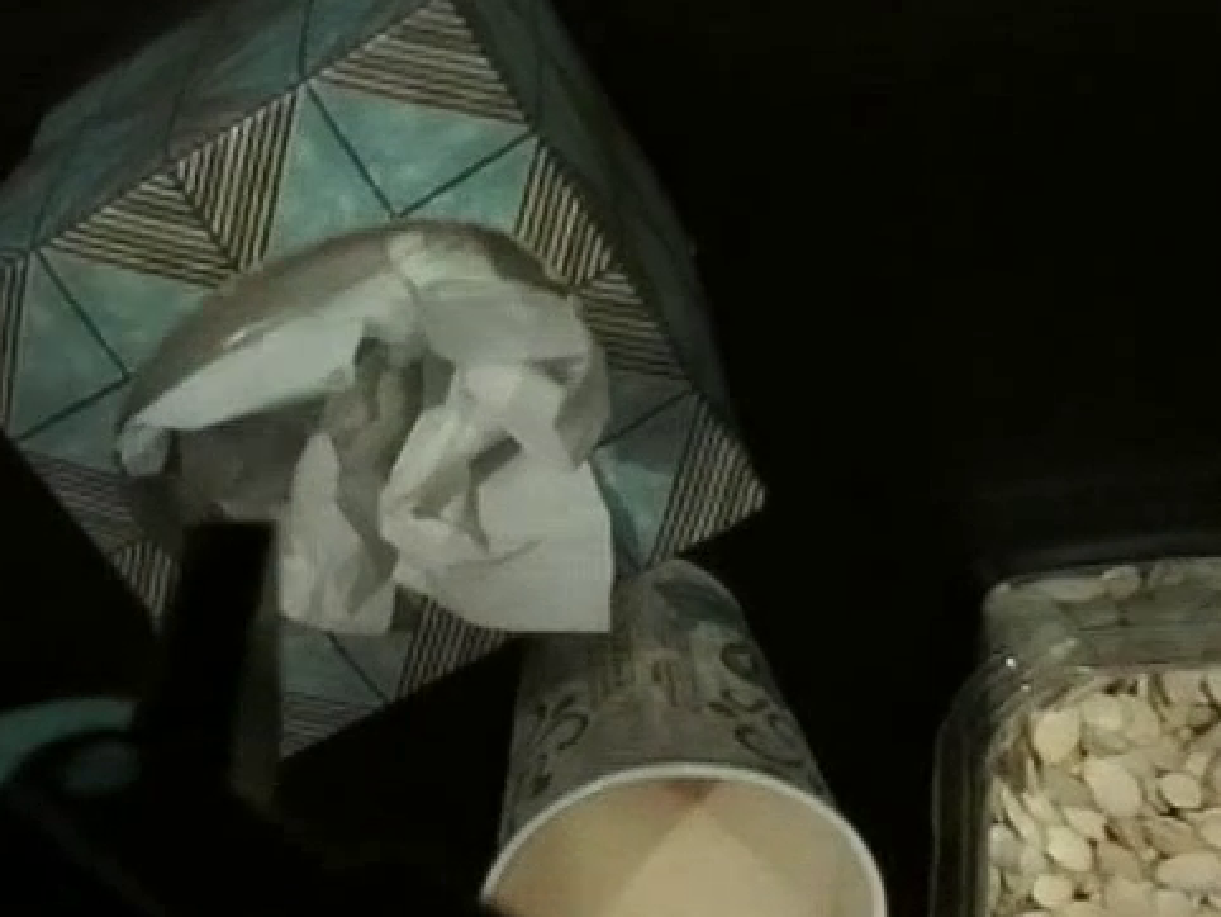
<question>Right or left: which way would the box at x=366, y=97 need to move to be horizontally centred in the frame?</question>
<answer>right</answer>
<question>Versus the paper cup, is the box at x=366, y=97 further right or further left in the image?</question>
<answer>left</answer>
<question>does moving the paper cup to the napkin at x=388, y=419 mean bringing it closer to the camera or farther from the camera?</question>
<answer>closer</answer>
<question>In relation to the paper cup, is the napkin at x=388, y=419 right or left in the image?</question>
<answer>left</answer>
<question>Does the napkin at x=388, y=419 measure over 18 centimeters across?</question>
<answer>no</answer>
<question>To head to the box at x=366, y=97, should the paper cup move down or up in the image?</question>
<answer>up</answer>
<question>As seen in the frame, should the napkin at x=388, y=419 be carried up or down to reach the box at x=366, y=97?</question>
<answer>up</answer>
